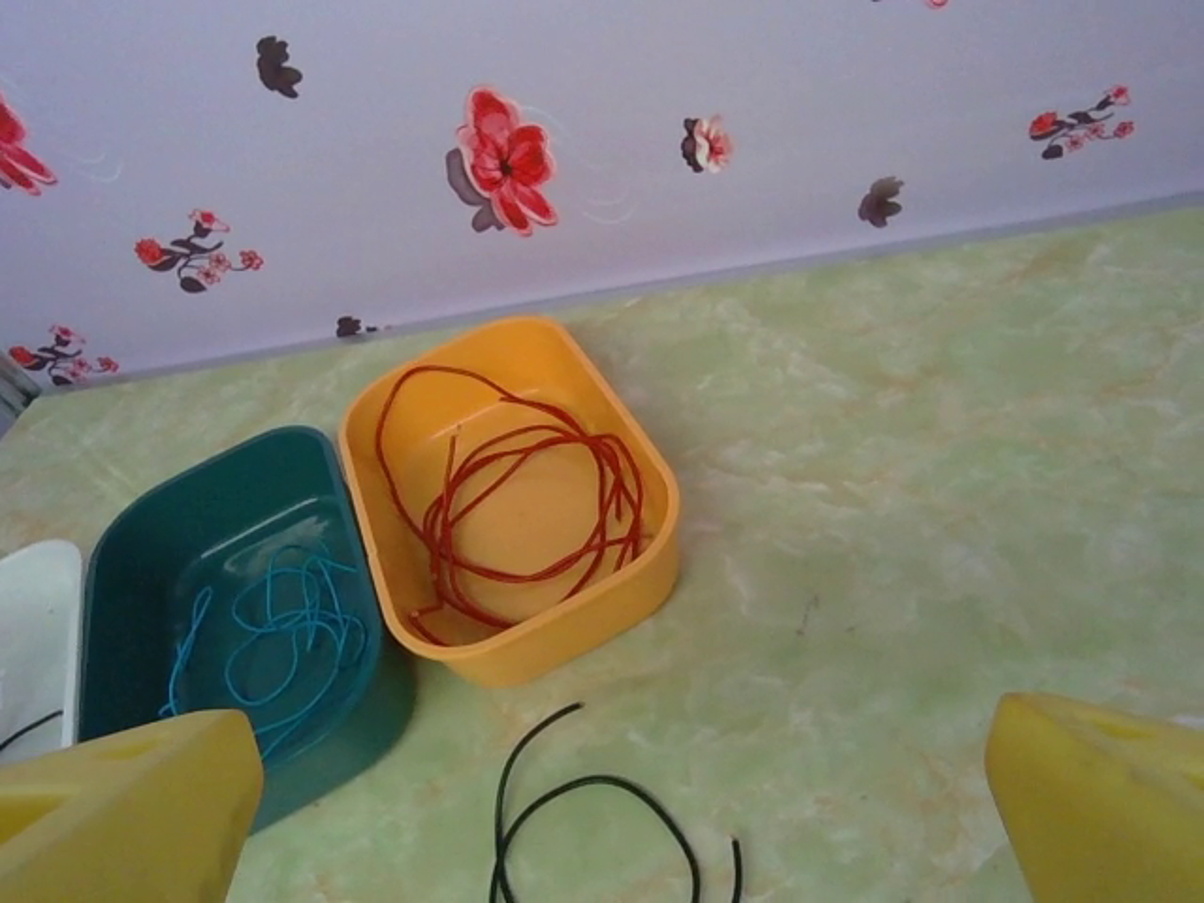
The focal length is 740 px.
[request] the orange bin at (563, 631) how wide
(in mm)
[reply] 164
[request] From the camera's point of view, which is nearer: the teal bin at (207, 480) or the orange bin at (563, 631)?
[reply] orange bin
